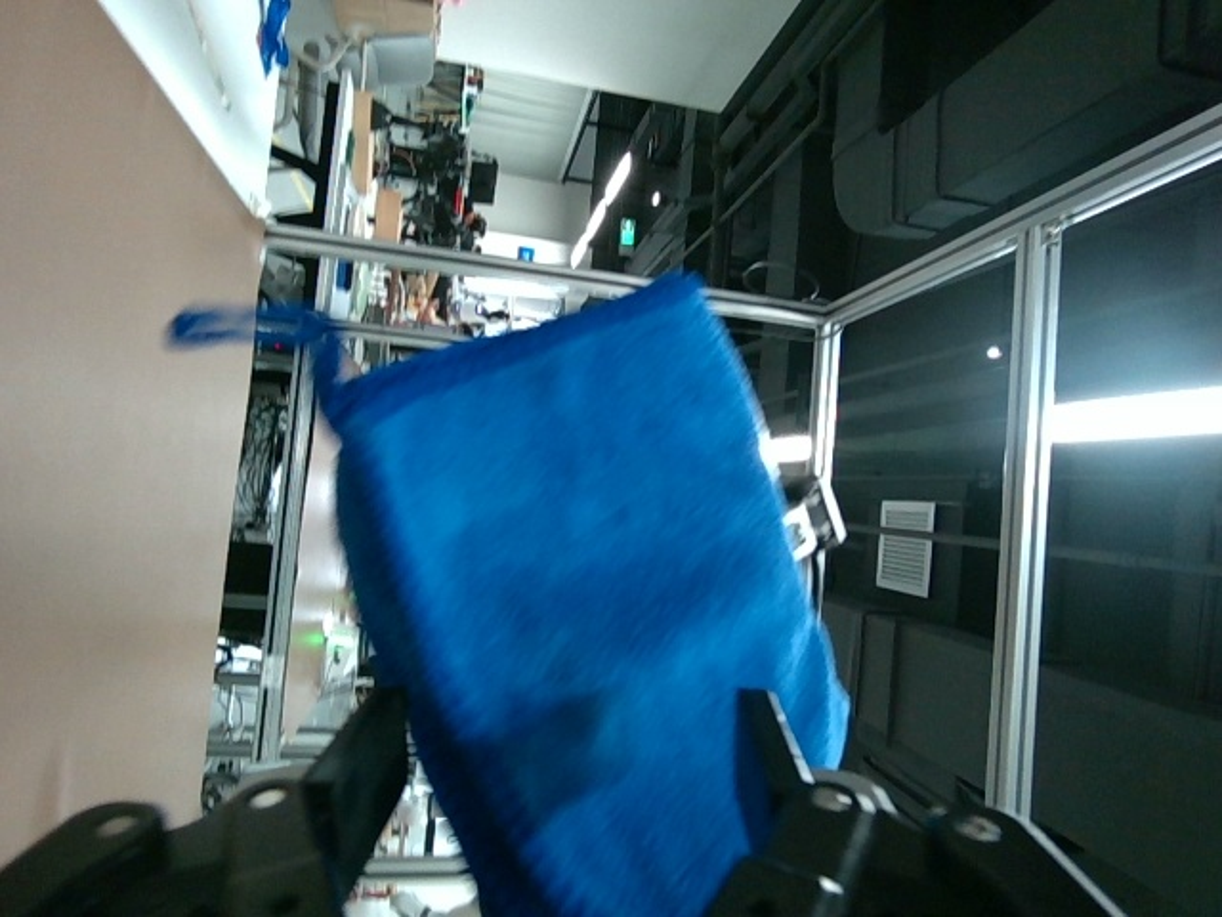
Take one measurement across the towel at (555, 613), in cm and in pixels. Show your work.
Actual size: about 9.9 cm
Edges: (382, 666), (789, 542)
Size in the image = sqrt((789 - 382)^2 + (666 - 542)^2) = 425 px
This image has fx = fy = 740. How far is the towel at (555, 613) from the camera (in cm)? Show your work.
Distance = focal length * actual size / size in the image = 740 * 9.9 / 425 = 17.2 cm
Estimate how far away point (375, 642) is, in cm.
15.3
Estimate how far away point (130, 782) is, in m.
1.005
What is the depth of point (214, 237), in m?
1.137
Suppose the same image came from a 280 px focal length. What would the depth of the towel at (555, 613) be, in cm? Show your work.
Distance = focal length * actual size / size in the image = 280 * 9.9 / 425 = 6.5 cm
